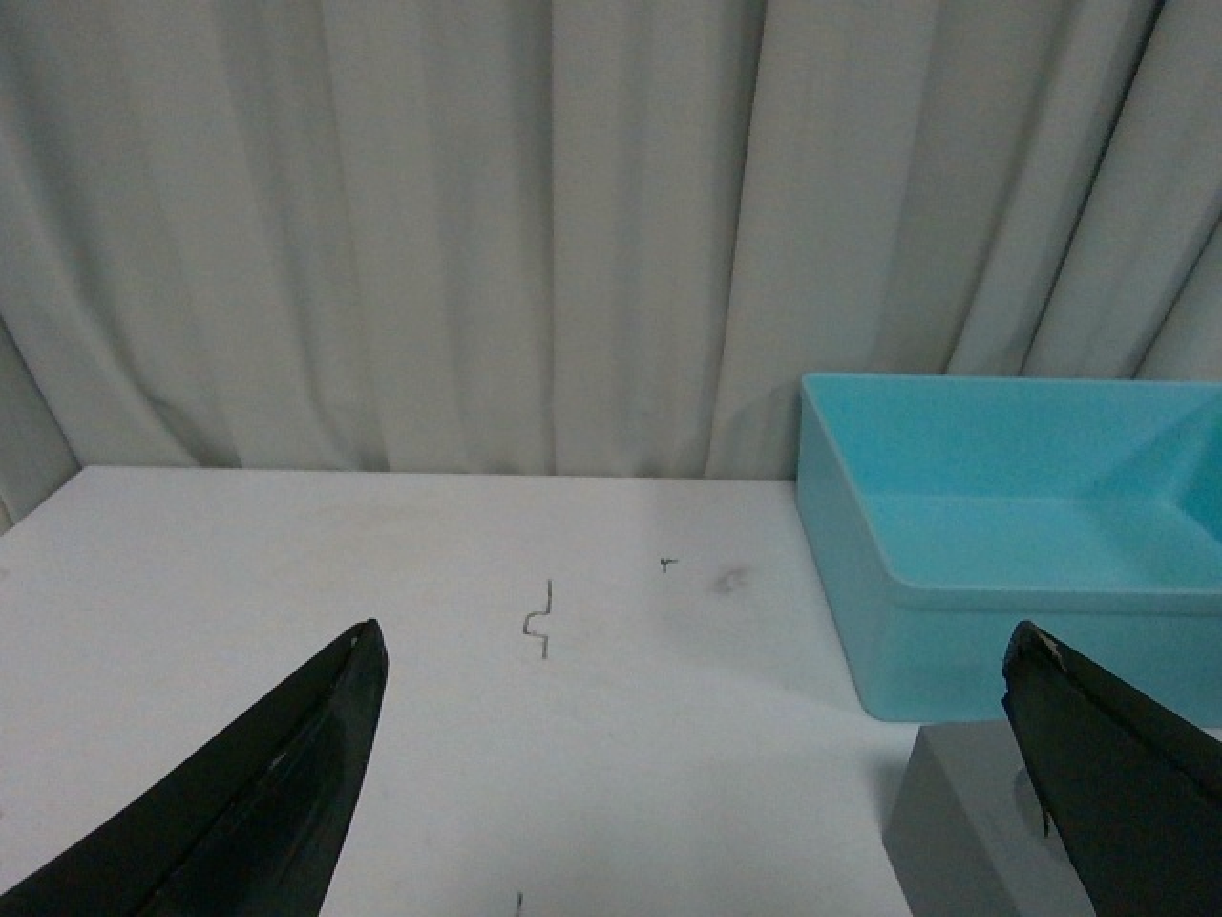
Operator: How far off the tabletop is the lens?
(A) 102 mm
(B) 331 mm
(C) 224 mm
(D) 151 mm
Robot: (B)
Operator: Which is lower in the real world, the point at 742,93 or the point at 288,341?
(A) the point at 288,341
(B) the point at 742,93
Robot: (A)
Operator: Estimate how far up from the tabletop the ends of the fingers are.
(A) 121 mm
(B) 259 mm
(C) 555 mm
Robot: (B)
